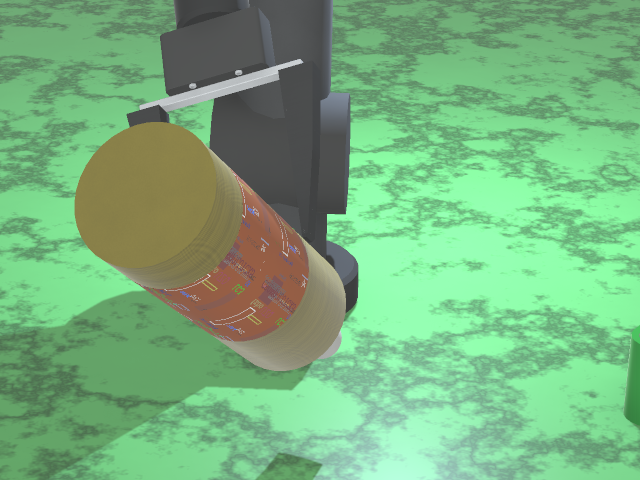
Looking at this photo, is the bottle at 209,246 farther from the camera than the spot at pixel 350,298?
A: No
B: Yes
A: No
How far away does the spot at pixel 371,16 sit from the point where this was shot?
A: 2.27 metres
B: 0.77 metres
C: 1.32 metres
A: 2.27 metres
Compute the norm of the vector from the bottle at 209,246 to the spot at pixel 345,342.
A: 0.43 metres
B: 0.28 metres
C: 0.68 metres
A: 0.43 metres
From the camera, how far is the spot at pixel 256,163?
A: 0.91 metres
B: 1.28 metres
B: 1.28 metres
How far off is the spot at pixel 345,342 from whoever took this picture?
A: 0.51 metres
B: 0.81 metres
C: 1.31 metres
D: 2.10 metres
C: 1.31 metres
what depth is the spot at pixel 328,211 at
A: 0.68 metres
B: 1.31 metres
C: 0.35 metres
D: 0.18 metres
B: 1.31 metres
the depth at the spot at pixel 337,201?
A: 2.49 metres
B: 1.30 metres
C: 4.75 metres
B: 1.30 metres
